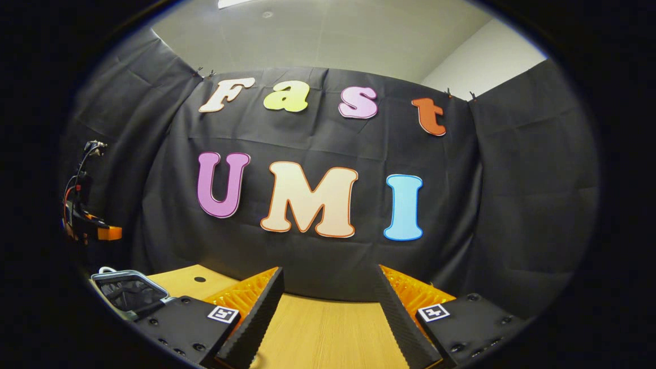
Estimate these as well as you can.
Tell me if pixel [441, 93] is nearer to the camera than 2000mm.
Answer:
yes
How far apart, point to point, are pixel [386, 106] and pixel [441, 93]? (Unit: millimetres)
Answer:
512mm
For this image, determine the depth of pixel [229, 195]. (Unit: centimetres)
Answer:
65.4cm
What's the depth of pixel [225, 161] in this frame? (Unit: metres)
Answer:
0.708m
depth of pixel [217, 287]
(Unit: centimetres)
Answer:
52.8cm
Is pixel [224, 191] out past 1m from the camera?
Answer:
no
